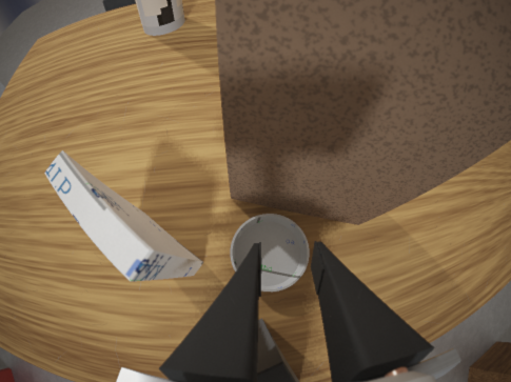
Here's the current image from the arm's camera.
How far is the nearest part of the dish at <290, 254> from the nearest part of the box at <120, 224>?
2 cm

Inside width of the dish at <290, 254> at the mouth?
5 cm

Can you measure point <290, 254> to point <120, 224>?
13 cm

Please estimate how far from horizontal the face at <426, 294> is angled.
0°

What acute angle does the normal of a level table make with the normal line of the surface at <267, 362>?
89°

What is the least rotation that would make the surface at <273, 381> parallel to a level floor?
0°

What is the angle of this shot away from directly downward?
20°

